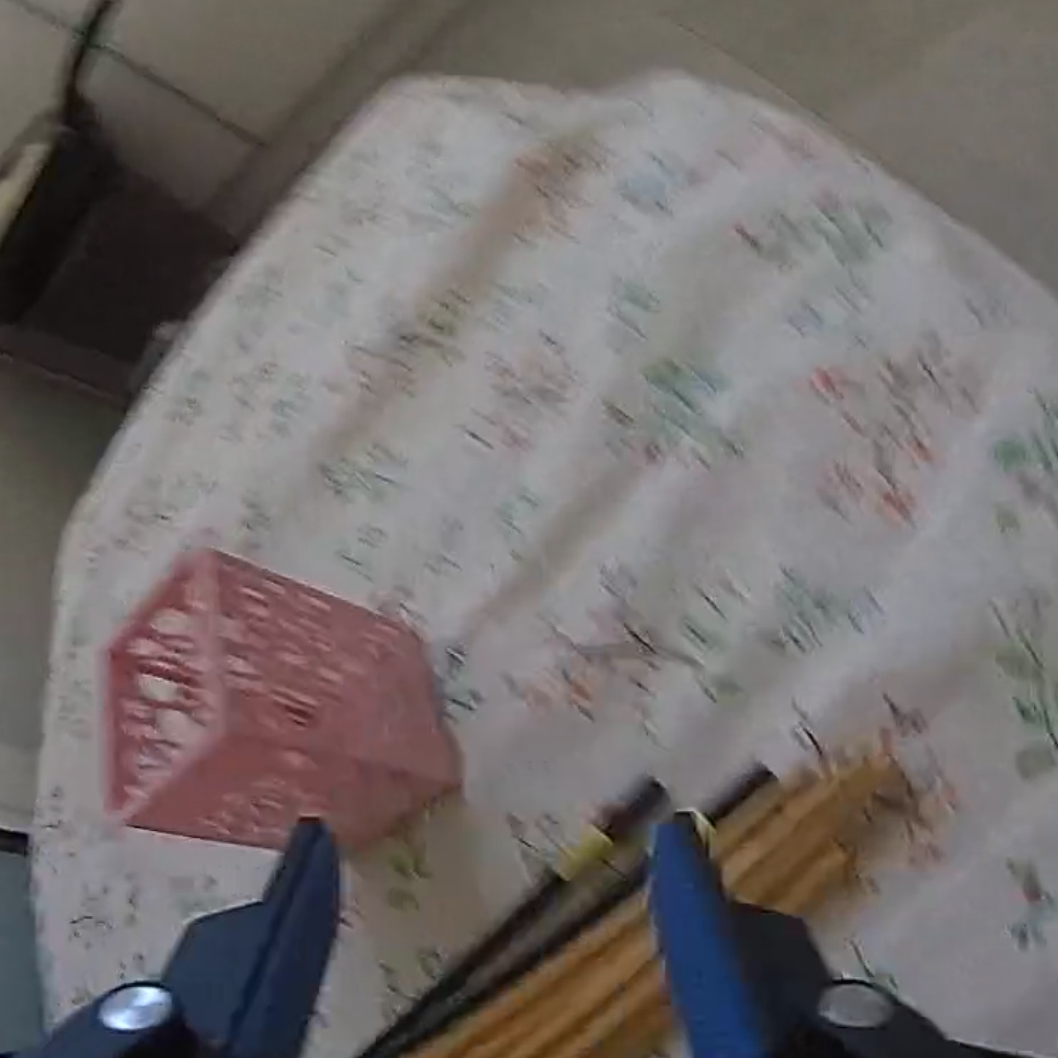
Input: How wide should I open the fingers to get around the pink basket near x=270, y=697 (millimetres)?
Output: 127 mm
